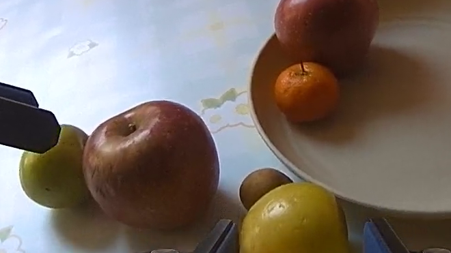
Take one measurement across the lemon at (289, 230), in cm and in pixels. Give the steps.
Physical size: about 4.6 cm
Opposite edges: (242, 221), (349, 242)
Size in the image = sqrt((349 - 242)^2 + (242 - 221)^2) = 109 px
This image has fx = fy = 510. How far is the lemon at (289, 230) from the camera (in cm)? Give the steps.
Distance from the camera = focal length * physical size / size in the image = 510 * 4.6 / 109 = 21.5 cm
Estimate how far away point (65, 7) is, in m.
0.442
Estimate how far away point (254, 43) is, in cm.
36.3
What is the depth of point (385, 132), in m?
0.283
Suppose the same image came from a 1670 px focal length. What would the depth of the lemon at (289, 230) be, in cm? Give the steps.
Distance from the camera = focal length * physical size / size in the image = 1670 * 4.6 / 109 = 70.5 cm
